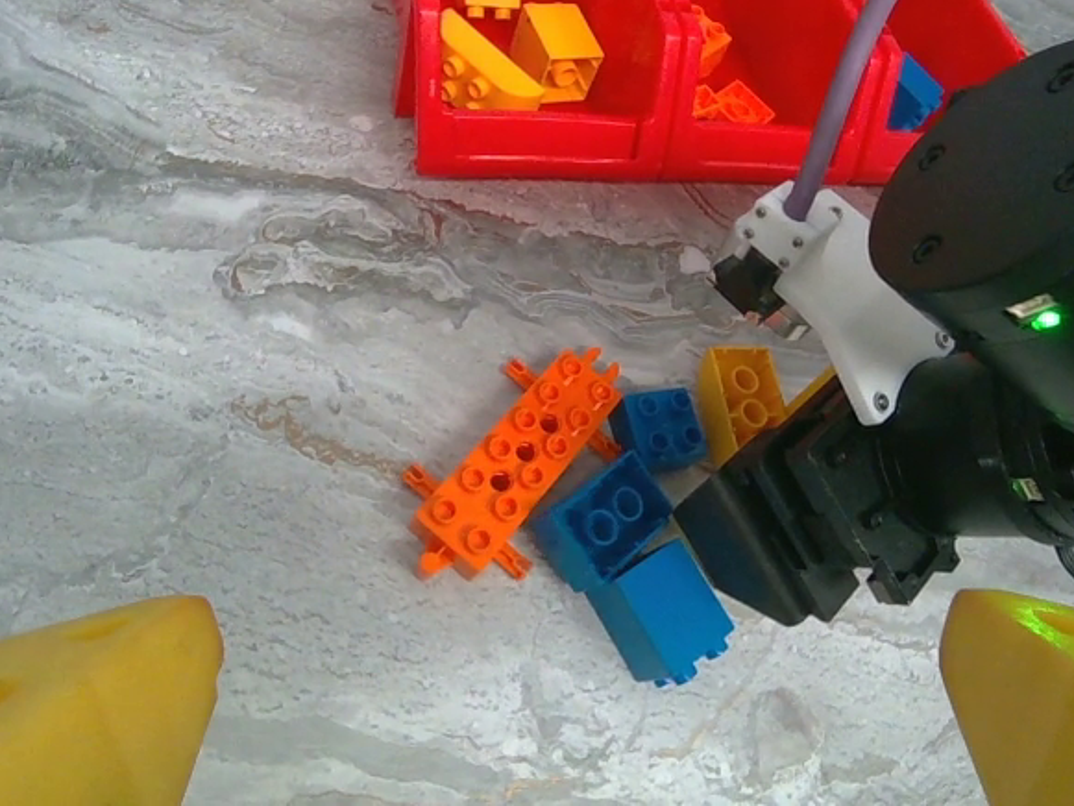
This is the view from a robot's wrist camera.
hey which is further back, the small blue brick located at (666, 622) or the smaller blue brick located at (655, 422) The smaller blue brick
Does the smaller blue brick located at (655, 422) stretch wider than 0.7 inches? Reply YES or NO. YES
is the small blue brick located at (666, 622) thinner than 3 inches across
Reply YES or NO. YES
